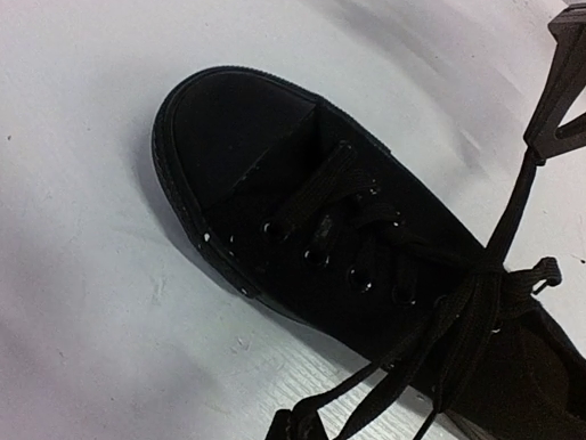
Input: From the camera's point of view, is point 89,45 or point 515,324 farther away?
Output: point 89,45
Input: Is distance camera to point 141,345 smaller than 6.2cm? Return a boolean.
Output: false
Input: What's the as-the-crow-flies distance from point 141,345 to point 175,184?
Output: 6.7cm
Input: Say which is more distant from the camera: point 149,64 or point 261,13.
Output: point 261,13
